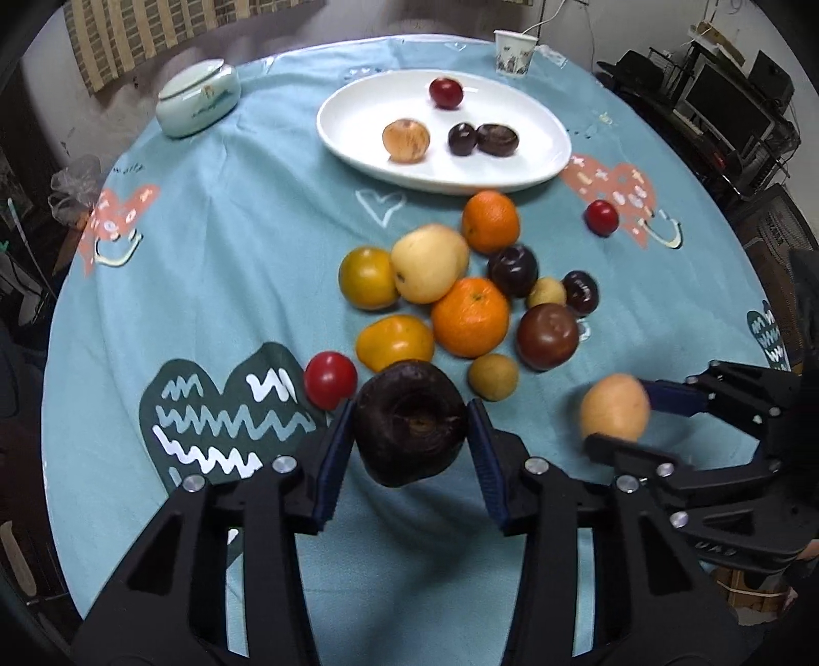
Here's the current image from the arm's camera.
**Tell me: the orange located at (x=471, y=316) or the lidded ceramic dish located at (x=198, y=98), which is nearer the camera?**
The orange

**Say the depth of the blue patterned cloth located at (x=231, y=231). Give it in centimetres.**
22.3 centimeters

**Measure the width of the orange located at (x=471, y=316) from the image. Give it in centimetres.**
4.5 centimeters

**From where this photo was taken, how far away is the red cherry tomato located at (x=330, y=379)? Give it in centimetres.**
15.9 centimeters

